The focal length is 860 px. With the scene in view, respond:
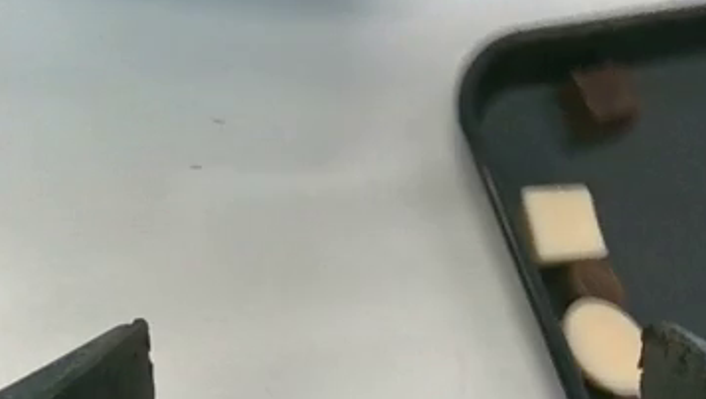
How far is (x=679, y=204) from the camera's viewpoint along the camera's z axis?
35.0 centimetres

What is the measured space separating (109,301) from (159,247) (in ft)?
0.080

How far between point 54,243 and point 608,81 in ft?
0.728

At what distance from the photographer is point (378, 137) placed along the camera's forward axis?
1.084ft

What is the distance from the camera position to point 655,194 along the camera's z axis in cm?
34.9

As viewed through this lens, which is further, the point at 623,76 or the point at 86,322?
the point at 623,76

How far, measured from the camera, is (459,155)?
0.335 m

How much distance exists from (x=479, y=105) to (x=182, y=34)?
0.117 m

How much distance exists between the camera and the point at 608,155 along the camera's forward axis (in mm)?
351

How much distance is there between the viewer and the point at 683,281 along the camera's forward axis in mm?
335

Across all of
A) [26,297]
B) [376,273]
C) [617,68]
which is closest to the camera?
[26,297]

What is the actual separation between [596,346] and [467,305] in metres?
0.048

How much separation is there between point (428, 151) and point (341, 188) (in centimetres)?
4.0

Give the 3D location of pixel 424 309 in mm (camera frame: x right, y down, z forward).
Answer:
(26, 40, 306)

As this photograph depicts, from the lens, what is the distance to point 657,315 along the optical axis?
0.326 meters

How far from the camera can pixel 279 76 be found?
13.03 inches

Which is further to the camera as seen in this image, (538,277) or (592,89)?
(592,89)

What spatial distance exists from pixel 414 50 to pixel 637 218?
0.374ft

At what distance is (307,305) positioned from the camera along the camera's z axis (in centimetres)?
29.6

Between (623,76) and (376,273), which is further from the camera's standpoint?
(623,76)

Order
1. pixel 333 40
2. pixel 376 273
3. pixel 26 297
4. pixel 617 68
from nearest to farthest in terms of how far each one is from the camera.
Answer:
1. pixel 26 297
2. pixel 376 273
3. pixel 333 40
4. pixel 617 68

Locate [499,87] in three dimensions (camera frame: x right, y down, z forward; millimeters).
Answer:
(60, -45, 347)

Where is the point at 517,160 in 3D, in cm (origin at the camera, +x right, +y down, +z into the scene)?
(6.6, -1.5, 33.9)
